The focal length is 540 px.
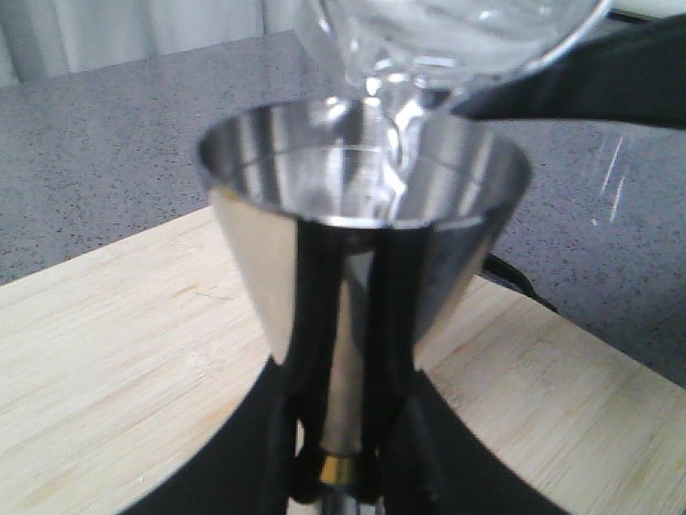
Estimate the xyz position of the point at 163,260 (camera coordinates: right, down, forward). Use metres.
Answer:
(-0.099, 0.001, 0.298)

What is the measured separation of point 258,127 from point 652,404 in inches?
8.66

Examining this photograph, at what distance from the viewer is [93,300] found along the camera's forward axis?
0.890 feet

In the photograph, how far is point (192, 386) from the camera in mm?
234

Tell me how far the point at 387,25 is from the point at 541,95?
0.029 metres

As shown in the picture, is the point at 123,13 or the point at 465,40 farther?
the point at 123,13

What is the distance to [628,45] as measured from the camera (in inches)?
3.28

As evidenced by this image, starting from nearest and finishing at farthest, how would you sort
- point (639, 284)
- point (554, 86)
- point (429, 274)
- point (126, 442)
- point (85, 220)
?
1. point (429, 274)
2. point (554, 86)
3. point (126, 442)
4. point (639, 284)
5. point (85, 220)

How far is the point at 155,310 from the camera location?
0.268m

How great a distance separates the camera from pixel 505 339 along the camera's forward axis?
0.263 metres

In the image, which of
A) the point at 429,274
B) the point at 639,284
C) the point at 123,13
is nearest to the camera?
the point at 429,274

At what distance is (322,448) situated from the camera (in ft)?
0.269

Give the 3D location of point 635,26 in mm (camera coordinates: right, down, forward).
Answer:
(47, -37, 87)

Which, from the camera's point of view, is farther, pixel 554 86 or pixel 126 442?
pixel 126 442

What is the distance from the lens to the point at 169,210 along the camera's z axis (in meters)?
0.366

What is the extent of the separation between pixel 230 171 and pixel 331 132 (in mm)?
22

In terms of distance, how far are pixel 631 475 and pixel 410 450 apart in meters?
0.175

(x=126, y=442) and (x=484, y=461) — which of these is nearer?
(x=484, y=461)

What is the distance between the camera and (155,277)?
286mm

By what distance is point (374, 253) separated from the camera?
6.3cm

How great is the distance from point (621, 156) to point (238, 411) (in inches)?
18.28

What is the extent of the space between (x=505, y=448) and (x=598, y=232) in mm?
207

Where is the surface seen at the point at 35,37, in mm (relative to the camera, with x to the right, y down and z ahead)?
(-302, -216, 530)
